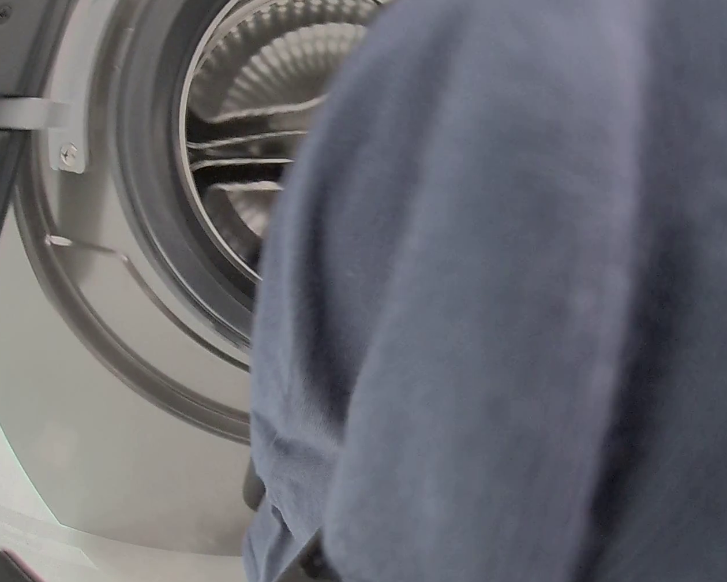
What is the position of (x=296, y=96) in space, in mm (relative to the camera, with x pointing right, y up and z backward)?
(-96, 259, -362)

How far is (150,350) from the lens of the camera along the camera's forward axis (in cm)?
16.3

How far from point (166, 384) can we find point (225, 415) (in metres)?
0.045

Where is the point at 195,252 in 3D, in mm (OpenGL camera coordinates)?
(-99, 24, -167)

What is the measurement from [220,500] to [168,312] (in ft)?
0.609

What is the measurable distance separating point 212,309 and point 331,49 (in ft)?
1.289

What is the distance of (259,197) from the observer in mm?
421

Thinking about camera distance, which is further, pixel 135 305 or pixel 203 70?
pixel 203 70

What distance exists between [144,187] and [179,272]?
0.155ft

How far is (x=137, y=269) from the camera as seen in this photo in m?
0.145

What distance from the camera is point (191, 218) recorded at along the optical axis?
0.184 m

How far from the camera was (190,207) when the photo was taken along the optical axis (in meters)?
0.187

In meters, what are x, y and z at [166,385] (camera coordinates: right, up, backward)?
(-0.129, -0.058, -0.172)

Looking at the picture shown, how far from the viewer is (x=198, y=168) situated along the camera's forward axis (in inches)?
14.94

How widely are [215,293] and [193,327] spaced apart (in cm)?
2.4

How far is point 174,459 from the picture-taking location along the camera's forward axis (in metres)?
0.192

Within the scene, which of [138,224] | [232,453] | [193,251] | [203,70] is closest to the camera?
[138,224]

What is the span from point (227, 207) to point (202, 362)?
0.314 m

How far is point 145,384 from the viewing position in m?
0.166

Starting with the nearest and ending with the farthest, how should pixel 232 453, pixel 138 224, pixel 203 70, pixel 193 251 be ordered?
1. pixel 138 224
2. pixel 193 251
3. pixel 232 453
4. pixel 203 70

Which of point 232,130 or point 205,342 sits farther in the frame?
point 232,130

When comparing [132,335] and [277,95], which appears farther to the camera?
[277,95]

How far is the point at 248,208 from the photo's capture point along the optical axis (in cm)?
42.7
